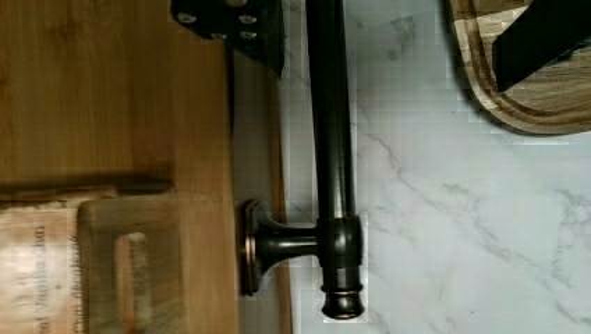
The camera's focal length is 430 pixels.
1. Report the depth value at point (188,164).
Depth: 205 millimeters.
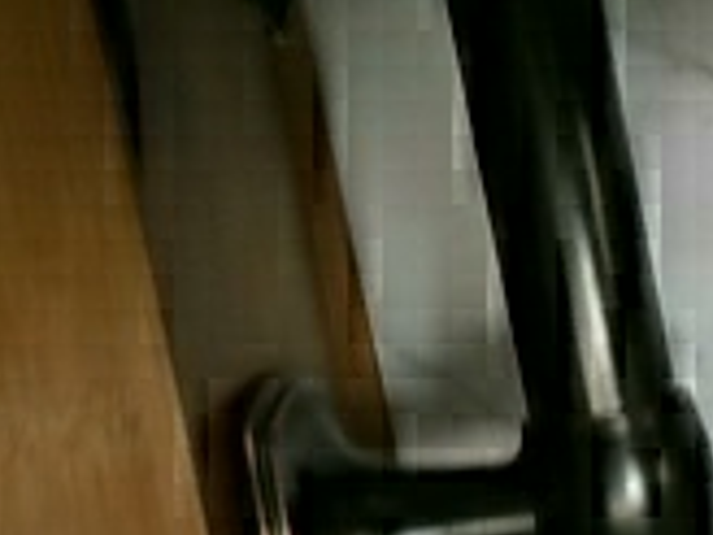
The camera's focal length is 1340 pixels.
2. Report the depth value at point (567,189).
Depth: 186 millimeters.
